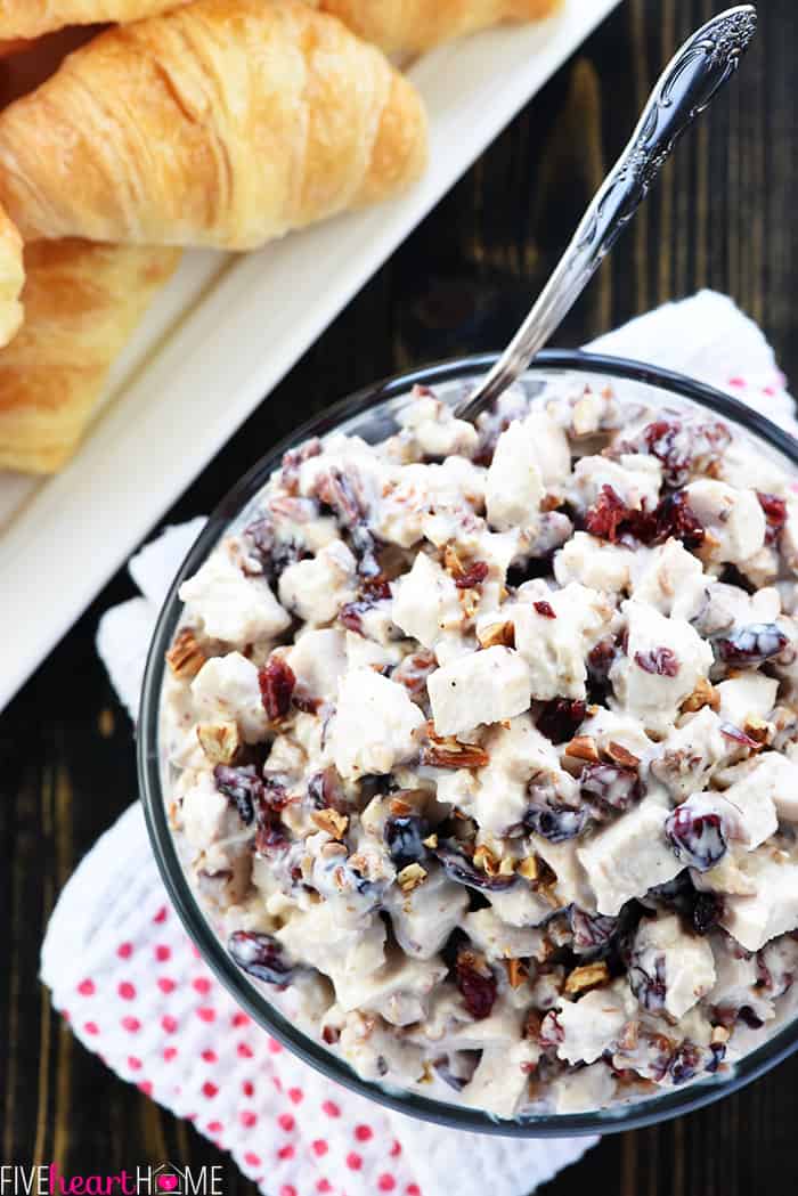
Q1. Determine whether the diced chicken chunk located at column 658, row 666 is narrower than 40 mm. Reply YES or NO.
A1. YES

Q2. what depth is the diced chicken chunk located at column 658, row 666 at
In millimeters, please.
A2. Roughly 457 mm

